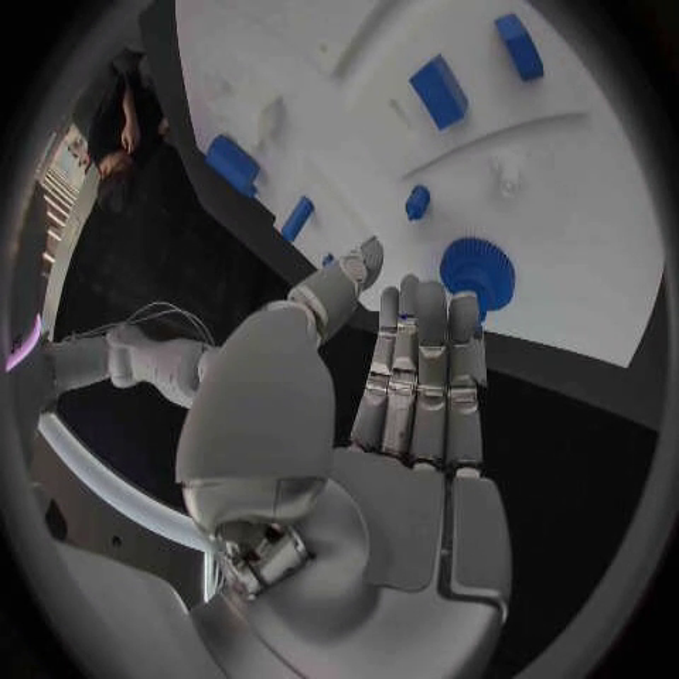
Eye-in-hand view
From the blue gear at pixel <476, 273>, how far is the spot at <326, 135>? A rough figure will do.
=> Estimated: 14 cm.
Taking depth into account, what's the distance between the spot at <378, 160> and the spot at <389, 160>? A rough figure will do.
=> Close to 1 cm.
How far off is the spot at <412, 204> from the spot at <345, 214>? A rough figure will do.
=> Just about 8 cm.
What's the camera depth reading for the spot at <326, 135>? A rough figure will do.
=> It's roughly 11 cm from the lens.
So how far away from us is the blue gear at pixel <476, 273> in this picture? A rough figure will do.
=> About 12 cm from the camera.
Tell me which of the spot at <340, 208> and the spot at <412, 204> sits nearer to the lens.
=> The spot at <412, 204> is the nearer one.
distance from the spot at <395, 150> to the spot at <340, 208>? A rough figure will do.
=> They're about 9 cm apart.
